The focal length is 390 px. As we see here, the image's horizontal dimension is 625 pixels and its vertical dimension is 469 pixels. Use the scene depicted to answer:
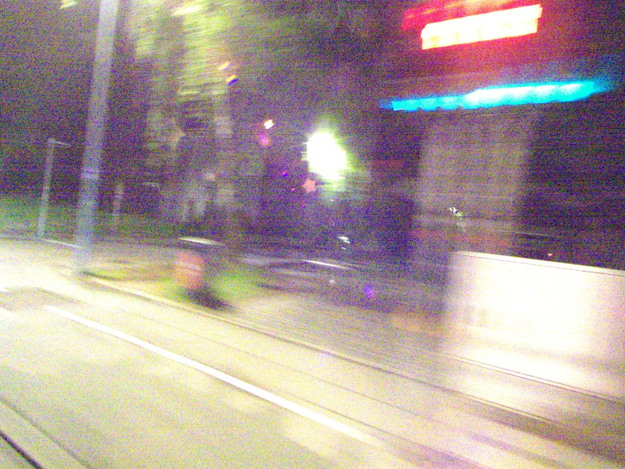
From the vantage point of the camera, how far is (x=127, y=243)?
2001cm

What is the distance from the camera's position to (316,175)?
18645mm

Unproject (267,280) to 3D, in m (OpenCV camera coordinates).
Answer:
(-1.20, 1.18, 10.33)

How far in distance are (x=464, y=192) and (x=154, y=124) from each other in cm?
995

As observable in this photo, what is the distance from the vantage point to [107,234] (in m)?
21.5

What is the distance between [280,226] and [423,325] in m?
28.9

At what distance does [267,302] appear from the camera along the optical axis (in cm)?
716

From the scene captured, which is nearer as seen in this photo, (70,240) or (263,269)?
(263,269)

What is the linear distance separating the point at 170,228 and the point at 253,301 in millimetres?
19861

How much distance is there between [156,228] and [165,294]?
1913cm

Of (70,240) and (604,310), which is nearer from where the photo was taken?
(604,310)

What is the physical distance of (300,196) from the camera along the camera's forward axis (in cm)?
7726

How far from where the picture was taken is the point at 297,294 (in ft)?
27.9

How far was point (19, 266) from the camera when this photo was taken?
8.84m

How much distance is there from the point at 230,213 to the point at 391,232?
845cm

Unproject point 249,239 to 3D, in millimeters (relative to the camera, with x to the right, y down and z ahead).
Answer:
(-5102, 429, 31579)

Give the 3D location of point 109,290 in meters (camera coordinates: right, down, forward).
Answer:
(-3.68, 0.97, 7.07)

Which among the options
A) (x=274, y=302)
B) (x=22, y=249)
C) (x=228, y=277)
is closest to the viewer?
(x=274, y=302)

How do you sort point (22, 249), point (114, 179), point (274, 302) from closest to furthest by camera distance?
point (274, 302) < point (22, 249) < point (114, 179)

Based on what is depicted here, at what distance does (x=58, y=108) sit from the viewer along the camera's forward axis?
23.6m

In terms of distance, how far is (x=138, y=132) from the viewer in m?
29.5

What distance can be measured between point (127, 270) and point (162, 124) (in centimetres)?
377

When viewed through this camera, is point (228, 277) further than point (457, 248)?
Yes
